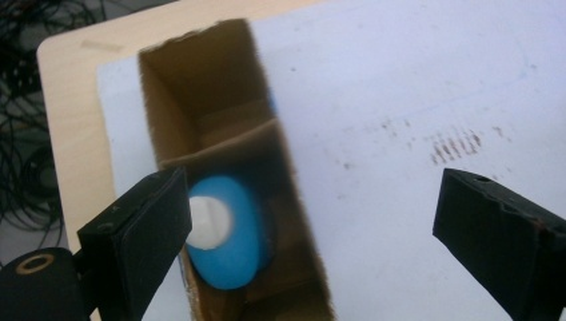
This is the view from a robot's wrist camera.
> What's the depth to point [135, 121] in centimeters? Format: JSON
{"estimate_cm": 39.5}
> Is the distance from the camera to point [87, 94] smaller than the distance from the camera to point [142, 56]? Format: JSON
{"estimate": false}
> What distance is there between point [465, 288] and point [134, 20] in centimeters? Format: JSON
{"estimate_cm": 59.5}
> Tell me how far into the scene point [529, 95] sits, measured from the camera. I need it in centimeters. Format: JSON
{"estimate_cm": 41.4}
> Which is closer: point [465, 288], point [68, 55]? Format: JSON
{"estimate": "point [465, 288]"}
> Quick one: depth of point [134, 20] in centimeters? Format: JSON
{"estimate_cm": 44.0}
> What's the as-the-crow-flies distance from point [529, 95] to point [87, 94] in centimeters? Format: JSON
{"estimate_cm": 63.6}
